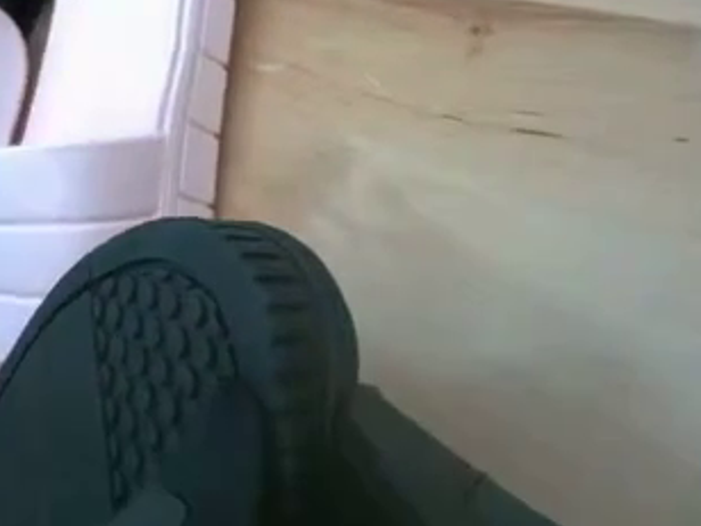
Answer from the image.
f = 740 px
Give me the range from the camera to point (490, 101).
Answer:
205 mm
Point (44, 176) is how far from point (283, 399)?
Answer:
153 mm
How far is point (401, 39) from where the picture was taken?
Answer:
228 mm
Please determine how far apart point (490, 101) and point (103, 21) are.
Answer:
149 mm
Say whether point (103, 21) sits closer to the lens than point (283, 399) does. Reply YES or NO.
Answer:
NO
depth of point (196, 183)
Answer:
229 mm
